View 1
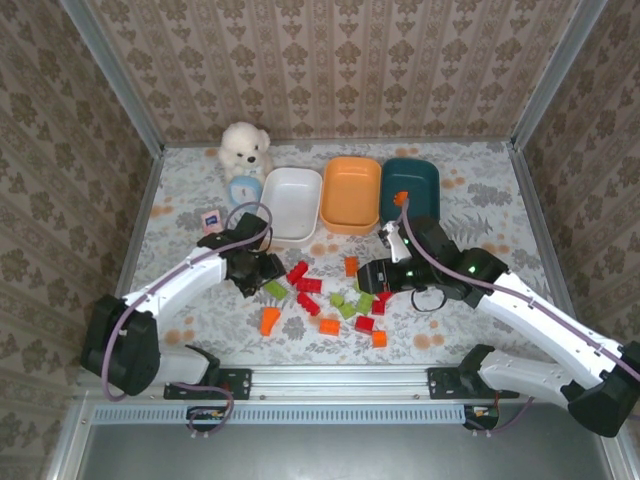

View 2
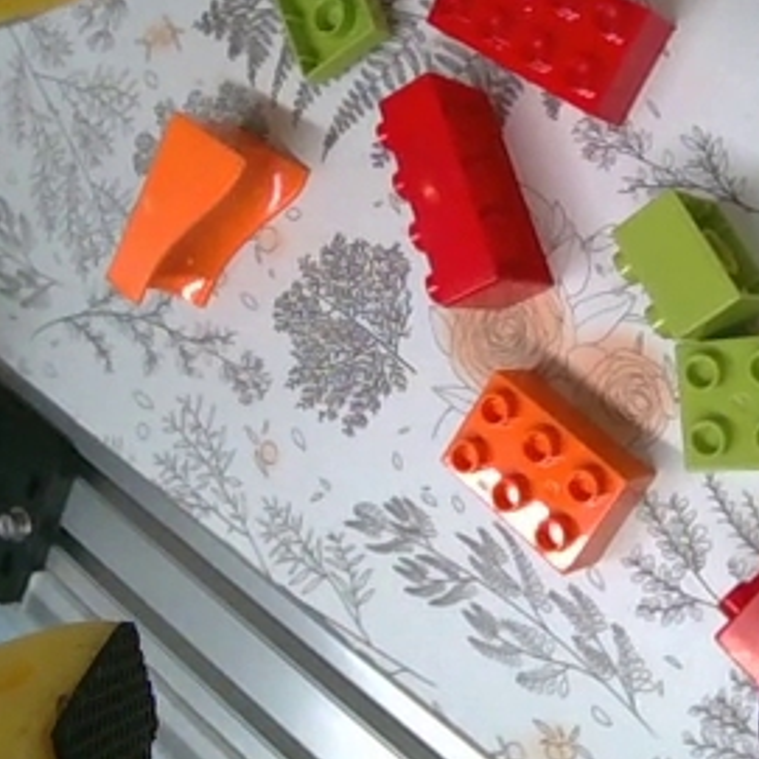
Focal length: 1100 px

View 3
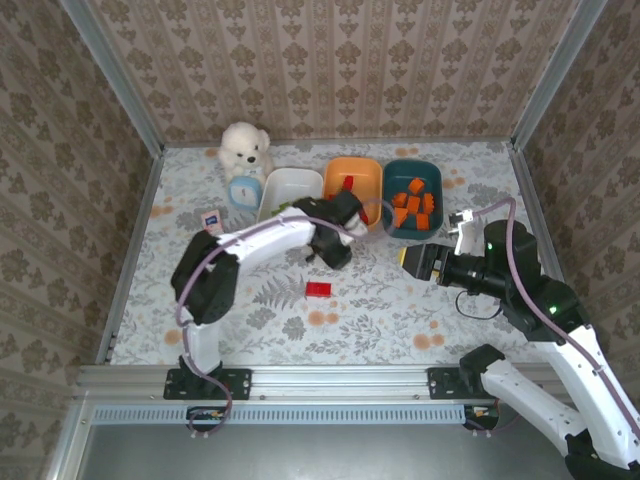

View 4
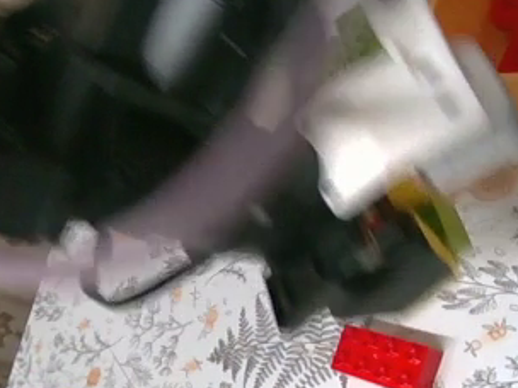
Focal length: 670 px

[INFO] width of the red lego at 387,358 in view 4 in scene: 3.0 cm
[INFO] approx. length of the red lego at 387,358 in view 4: 6.3 cm
